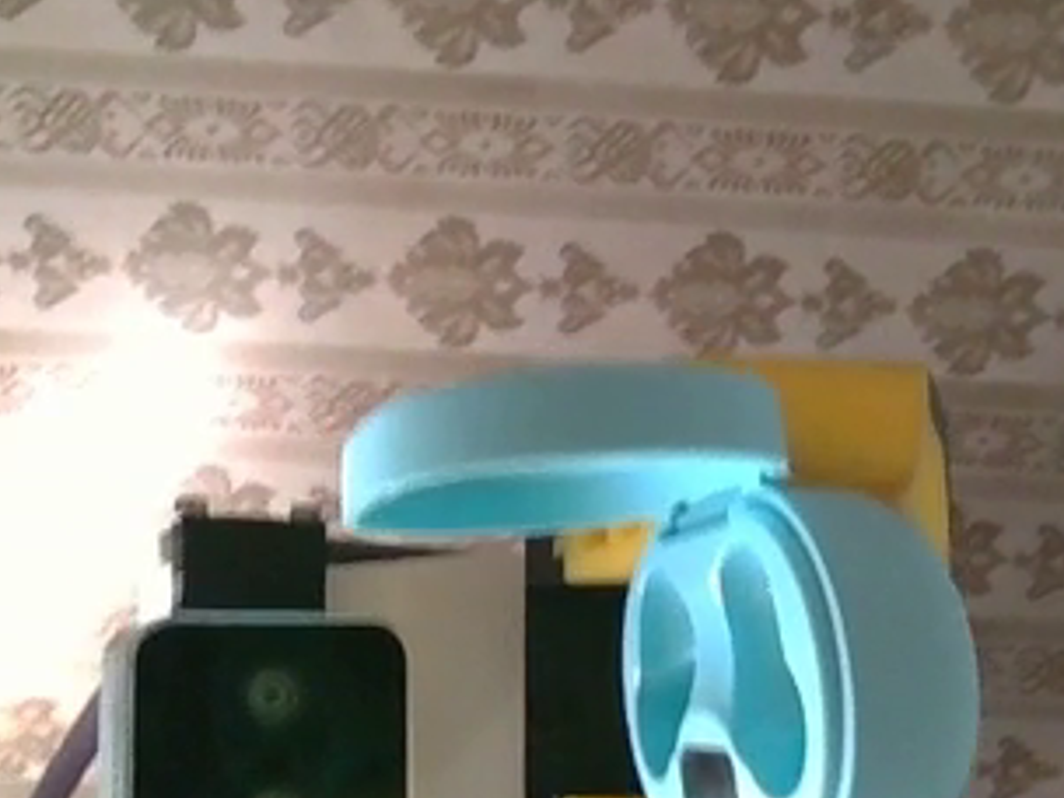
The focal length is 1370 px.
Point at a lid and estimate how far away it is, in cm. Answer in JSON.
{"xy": [561, 449], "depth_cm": 11.2}
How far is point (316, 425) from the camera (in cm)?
73.7
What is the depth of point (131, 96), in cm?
66.5
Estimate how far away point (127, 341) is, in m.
0.716
